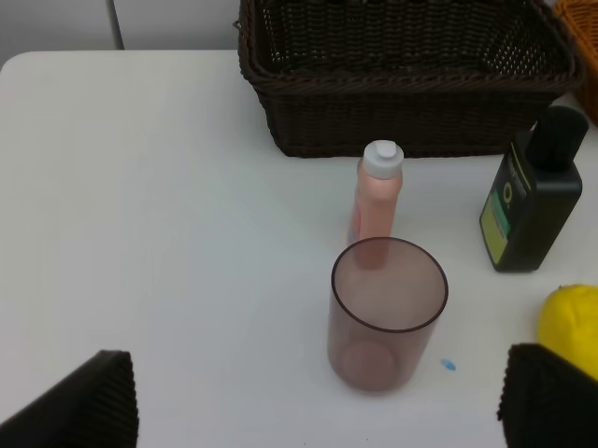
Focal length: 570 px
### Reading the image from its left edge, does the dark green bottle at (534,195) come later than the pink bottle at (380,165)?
yes

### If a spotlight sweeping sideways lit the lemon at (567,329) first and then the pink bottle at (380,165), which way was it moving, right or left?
left

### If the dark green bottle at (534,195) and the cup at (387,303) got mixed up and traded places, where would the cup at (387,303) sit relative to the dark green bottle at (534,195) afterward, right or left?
right

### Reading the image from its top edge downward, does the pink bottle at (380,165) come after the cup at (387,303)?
no

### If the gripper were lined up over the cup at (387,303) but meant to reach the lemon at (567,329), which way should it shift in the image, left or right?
right

